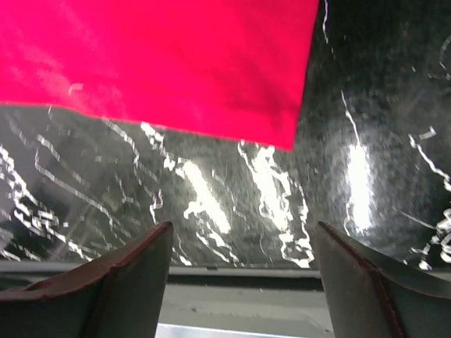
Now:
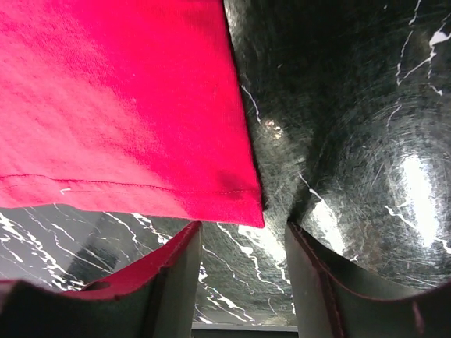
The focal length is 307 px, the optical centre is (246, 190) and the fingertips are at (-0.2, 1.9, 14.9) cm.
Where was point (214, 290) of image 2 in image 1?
[206, 226]
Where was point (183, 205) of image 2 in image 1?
[211, 120]
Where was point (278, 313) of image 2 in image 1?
[266, 252]
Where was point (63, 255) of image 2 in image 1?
[39, 179]
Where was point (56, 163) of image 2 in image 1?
[72, 52]
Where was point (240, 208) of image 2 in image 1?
[273, 127]
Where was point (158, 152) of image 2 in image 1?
[206, 52]
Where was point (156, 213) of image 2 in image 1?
[175, 127]
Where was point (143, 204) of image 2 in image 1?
[165, 114]
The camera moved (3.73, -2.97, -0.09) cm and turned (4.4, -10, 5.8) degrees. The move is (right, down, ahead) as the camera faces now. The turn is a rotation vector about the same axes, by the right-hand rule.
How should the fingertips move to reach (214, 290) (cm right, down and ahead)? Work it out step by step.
Match in image 1: (206, 226)
Lens distortion: small
With the camera's turn undone = (206, 226) rotated by (-4.4, 10, -5.8) degrees = (265, 251)
Parallax in x = 265 - 214 = 51 px
Pixels from centre = 265 - 246 = 19 px
Depth = (focal length × move right - pixels from centre × move ahead) / parallax = (307 × 3.73 - 19 × (-0.09)) / 51 = (1145.11 - (-1.71)) / 51 = 1146.82 / 51 = 22.5 cm
Right of the camera = (x - centre x) × depth / focal length = (214 - 246) × 22.5 / 307 = -2.3 cm
Down from the camera = (y - centre y) × depth / focal length = (290 - 190) × 22.5 / 307 = 7.3 cm
From the fingertips = (right, down, depth) - fingertips = (-2.3, 7.3, 22.5) - (-0.2, 1.9, 14.9) = (-2.1, 5.4, 7.6) cm
If I closed now, would that point be between the fingertips? no
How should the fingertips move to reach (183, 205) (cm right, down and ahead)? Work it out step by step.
Match in image 1: (211, 120)
Lens distortion: small
With the camera's turn undone = (211, 120) rotated by (-4.4, 10, -5.8) degrees = (259, 146)
Parallax in x = 259 - 183 = 76 px
Pixels from centre = 259 - 246 = 13 px
Depth = (focal length × move right - pixels from centre × move ahead) / parallax = (307 × 3.73 - 13 × (-0.09)) / 76 = (1145.11 - (-1.17)) / 76 = 1146.28 / 76 = 15.1 cm
Right of the camera = (x - centre x) × depth / focal length = (183 - 246) × 15.1 / 307 = -3.1 cm
Down from the camera = (y - centre y) × depth / focal length = (205 - 190) × 15.1 / 307 = 0.7 cm
From the fingertips = (right, down, depth) - fingertips = (-3.1, 0.7, 15.1) - (-0.2, 1.9, 14.9) = (-2.9, -1.2, 0.2) cm
If I closed now, would that point be between the fingertips? maybe
